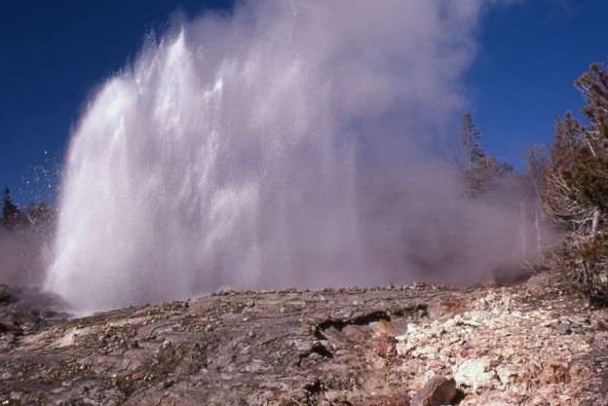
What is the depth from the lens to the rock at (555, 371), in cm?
598.4
